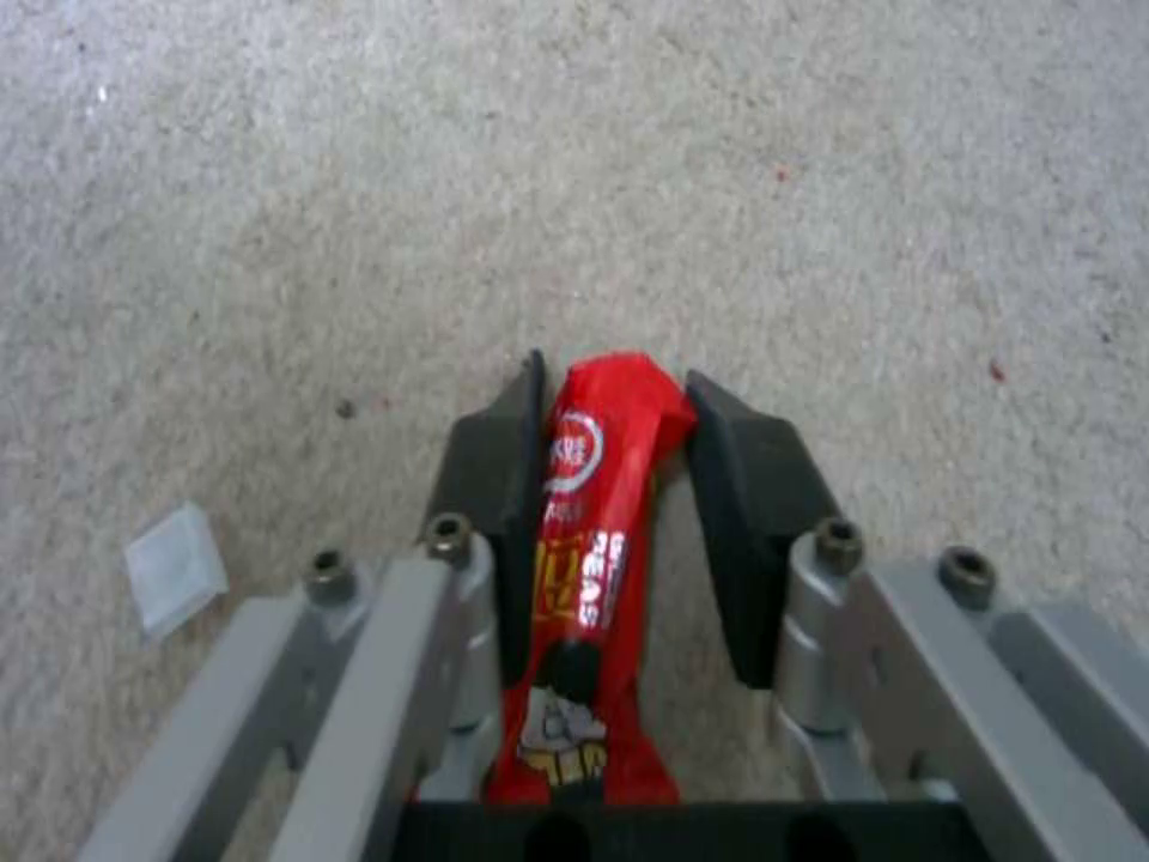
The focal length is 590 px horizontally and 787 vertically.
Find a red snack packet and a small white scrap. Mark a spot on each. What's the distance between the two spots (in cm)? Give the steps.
Red snack packet: pixel (605, 478), depth ≈ 10.3 cm
Small white scrap: pixel (176, 580), depth ≈ 11.2 cm
Difference in the image plane ≈ 8.4 cm
Depth difference = 11.2 - 10.3 = 0.9 cm
Total distance = √(difference in the image plane² + depth difference²) = √(8.4² + 0.9²) = 8.4 cm
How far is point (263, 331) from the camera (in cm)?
13.1
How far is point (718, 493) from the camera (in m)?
0.098
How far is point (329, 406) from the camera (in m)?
0.126
